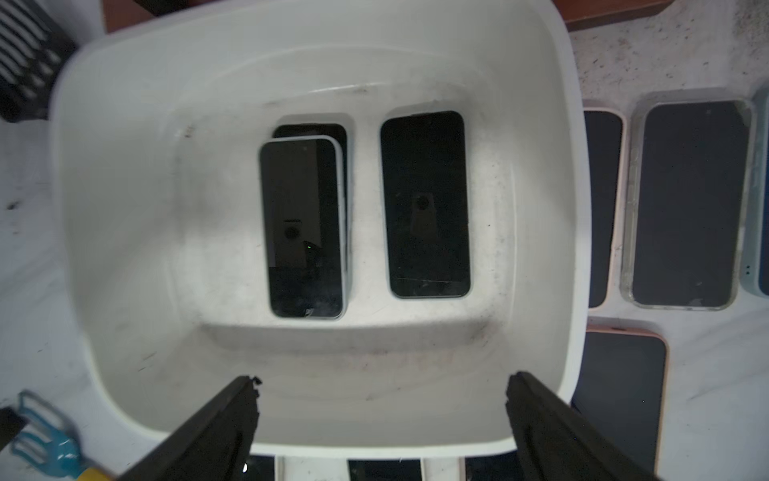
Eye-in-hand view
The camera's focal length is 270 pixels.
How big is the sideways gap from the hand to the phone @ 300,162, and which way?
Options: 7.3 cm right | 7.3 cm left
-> 7.3 cm left
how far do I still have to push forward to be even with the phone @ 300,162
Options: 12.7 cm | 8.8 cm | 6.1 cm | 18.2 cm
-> 18.2 cm
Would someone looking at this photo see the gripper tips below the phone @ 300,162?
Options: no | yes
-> yes
